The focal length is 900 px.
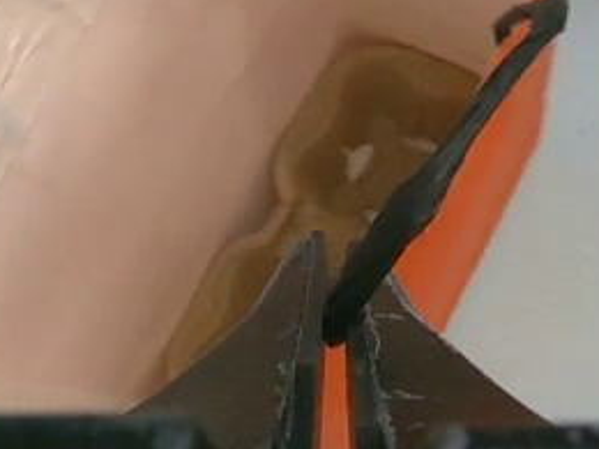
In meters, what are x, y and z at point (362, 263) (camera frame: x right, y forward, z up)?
(0.009, 0.122, -0.005)

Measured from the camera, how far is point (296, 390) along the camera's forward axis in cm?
8.5

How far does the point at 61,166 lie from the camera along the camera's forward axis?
0.287m

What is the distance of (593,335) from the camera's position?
449 millimetres

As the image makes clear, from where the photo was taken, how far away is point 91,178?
0.303m

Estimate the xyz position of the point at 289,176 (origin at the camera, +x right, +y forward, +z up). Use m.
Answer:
(-0.005, 0.429, 0.024)

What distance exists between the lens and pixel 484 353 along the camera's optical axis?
45.4 centimetres

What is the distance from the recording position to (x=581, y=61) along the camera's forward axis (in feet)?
1.557

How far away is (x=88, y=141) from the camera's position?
0.965ft

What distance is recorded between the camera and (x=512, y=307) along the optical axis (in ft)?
1.498

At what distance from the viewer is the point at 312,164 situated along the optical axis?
1.408 ft

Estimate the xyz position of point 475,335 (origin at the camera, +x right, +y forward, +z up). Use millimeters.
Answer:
(89, 457, -55)
